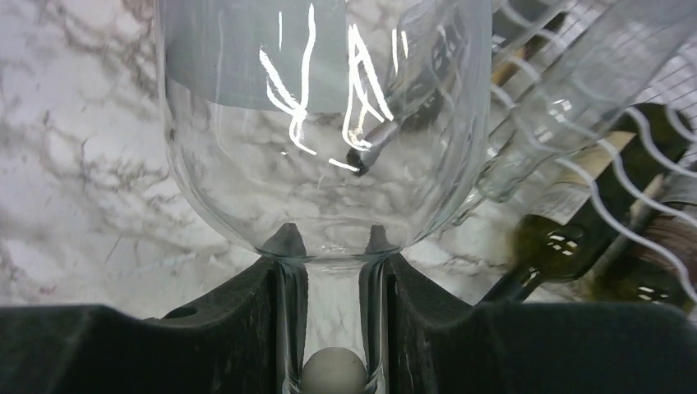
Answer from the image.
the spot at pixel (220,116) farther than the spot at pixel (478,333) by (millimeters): 113
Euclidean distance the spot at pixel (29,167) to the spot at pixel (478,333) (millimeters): 470
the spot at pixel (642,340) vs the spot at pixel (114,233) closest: spot at pixel (642,340)
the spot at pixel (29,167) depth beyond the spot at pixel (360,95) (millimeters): 217
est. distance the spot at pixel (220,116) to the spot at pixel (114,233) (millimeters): 276
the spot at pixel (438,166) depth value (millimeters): 147
